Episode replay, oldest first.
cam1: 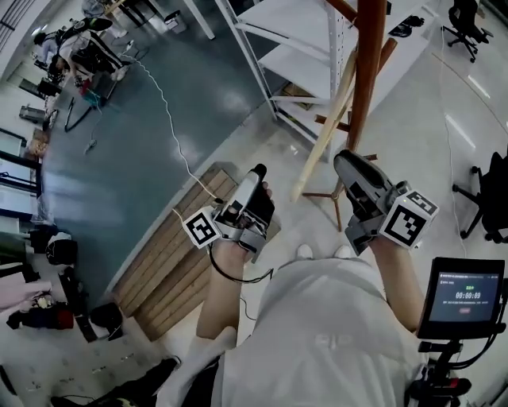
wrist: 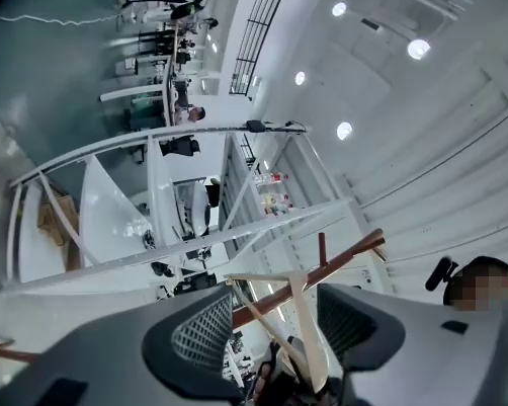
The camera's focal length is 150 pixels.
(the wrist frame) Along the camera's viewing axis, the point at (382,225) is 1305 mm out.
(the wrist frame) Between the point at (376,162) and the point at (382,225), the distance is 691 mm.
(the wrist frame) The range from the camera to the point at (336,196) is 792 mm.
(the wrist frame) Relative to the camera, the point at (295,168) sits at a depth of 1034 mm.
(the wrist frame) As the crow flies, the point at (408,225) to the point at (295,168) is 1274 mm.
